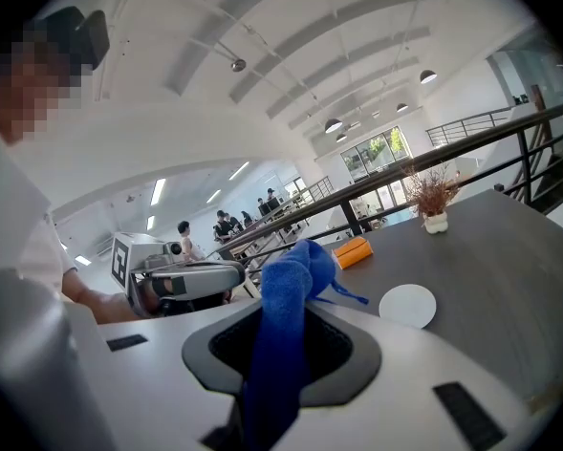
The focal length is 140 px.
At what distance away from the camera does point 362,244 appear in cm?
57.4

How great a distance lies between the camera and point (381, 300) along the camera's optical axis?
0.347 meters

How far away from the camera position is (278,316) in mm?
77

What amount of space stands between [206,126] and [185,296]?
9.505 feet

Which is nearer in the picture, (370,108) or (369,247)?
(369,247)

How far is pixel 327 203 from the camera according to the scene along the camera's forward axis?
89.6cm

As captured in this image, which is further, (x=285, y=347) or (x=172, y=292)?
(x=172, y=292)

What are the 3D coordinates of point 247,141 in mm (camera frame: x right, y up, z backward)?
(-748, 1805, -2848)

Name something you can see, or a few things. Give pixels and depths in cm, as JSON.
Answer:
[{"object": "cloth", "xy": [295, 273], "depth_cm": 8.6}]

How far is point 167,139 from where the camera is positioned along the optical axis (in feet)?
4.825

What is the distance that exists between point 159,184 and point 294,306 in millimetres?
3842

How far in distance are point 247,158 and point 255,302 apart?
306.4 centimetres

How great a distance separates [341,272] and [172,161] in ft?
6.930

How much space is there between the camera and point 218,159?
209.9 centimetres

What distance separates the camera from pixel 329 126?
10.903 feet

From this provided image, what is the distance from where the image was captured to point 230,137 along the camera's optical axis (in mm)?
2479

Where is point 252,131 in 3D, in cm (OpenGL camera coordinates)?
(-70.8, 229.4, -315.4)
